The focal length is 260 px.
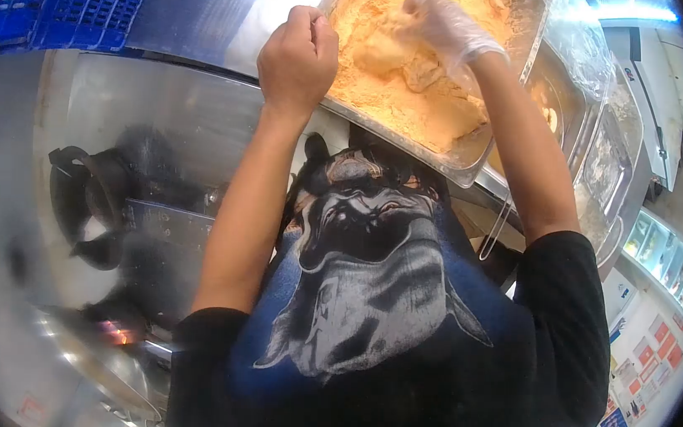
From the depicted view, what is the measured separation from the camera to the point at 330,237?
0.215m

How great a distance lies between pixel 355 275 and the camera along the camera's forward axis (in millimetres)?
150

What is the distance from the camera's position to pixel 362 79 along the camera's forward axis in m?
0.389

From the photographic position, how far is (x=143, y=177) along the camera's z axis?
467mm

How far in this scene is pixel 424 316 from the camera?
9.8 centimetres

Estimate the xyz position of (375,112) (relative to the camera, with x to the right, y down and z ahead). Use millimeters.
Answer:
(57, -169, 405)

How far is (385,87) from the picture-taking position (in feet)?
1.283

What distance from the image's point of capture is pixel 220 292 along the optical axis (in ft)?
0.847

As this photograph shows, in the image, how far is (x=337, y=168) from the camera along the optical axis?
0.374 m

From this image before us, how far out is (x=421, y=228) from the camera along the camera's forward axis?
0.180m
